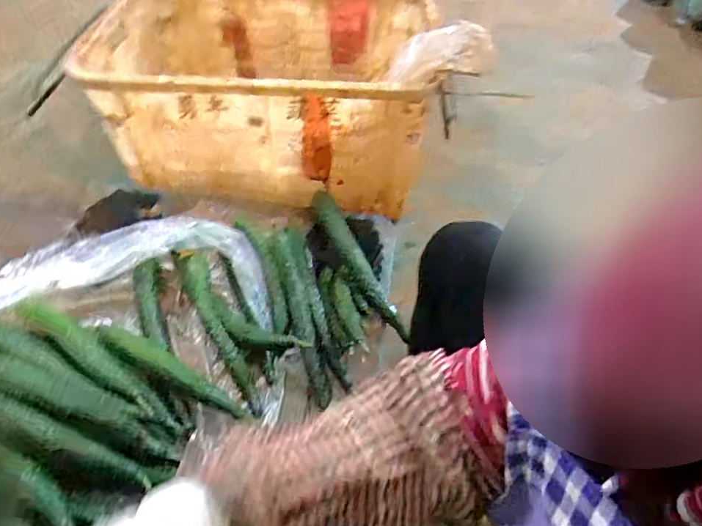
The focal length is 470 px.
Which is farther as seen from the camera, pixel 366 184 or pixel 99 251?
pixel 366 184

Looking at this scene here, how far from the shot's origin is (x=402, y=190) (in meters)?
1.064

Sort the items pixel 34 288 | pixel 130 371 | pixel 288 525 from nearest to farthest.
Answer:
pixel 288 525
pixel 130 371
pixel 34 288

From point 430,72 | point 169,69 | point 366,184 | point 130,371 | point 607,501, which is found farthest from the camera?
point 169,69

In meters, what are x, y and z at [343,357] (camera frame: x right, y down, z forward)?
(-0.010, 0.139, 0.701)

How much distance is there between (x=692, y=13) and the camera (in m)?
1.634

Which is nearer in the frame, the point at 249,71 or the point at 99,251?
the point at 99,251

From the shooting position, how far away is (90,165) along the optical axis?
134.0 cm

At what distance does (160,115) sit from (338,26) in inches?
20.59

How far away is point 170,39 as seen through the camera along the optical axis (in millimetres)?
1172

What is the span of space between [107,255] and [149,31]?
66.1 centimetres

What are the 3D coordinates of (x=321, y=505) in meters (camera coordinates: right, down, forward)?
(-0.015, 0.128, 0.250)

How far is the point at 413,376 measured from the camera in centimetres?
30.4

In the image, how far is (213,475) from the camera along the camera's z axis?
22.7cm

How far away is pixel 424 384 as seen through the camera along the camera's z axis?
11.75 inches

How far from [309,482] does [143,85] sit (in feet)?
2.580

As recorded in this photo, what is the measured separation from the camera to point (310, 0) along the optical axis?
111.2cm

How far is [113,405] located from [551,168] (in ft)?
3.632

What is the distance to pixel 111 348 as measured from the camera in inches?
25.44

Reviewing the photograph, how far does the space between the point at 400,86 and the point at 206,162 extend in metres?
0.423

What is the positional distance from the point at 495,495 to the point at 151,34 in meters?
1.236

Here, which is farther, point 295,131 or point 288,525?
point 295,131

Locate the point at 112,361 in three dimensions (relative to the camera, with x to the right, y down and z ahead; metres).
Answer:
(-0.314, 0.130, 0.632)
